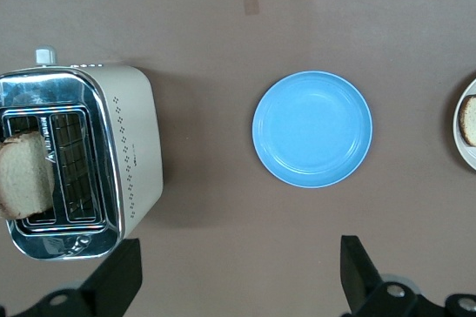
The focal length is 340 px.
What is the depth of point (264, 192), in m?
0.602
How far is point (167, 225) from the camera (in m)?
0.617
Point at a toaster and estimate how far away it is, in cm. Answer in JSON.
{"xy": [115, 156], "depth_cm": 41.7}
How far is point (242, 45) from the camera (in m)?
0.561
